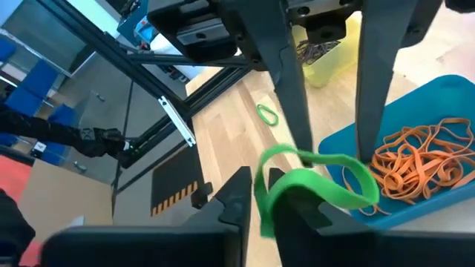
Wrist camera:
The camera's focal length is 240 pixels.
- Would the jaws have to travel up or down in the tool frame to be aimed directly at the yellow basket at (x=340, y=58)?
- up
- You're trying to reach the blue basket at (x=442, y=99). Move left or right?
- right
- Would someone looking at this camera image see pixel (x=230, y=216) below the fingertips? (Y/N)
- Y
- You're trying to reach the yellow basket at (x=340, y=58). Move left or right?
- right
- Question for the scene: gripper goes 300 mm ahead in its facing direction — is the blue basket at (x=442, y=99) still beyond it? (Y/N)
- N
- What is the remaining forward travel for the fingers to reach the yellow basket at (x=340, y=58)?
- 37.1 cm
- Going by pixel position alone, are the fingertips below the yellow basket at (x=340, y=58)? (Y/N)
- Y
